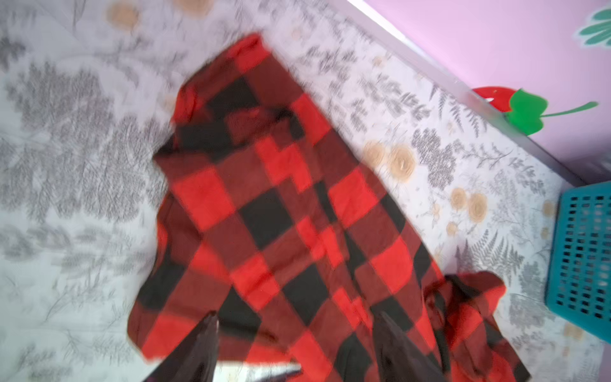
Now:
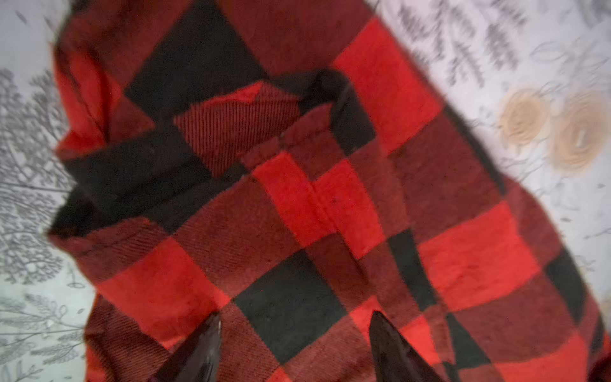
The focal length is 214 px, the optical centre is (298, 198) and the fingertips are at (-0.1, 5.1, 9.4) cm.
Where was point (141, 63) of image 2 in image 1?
[213, 95]
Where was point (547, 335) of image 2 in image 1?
[386, 237]
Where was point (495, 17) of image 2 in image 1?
[353, 111]
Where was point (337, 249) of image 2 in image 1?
[289, 186]
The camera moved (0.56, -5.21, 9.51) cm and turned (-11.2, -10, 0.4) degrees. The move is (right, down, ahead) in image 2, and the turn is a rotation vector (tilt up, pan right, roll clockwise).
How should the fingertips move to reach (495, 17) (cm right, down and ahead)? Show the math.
Same point in image 1: (353, 111)
Lens distortion: small
With the camera's turn undone = (353, 111) rotated by (11.2, 10, -0.4) degrees = (403, 48)
Shift in x = 403 − 495 = -92 px
Pixels from centre = 403 − 298 = 105 px
Depth = (focal length × move right − pixels from centre × move ahead) ÷ shift = (214 × 0.56 − 105 × 9.51) ÷ (-92) = (119.84 − 998.55) ÷ (-92) = -878.71 ÷ (-92) = 9.6 cm
Right of the camera ≈ 8.8 cm
Down from the camera ≈ -7.6 cm
From the fingertips = (right, down, depth) − fingertips = (8.8, -7.6, 9.6) − (-0.1, 5.1, 9.4) = (8.9, -12.7, 0.2) cm
Between the fingers? no
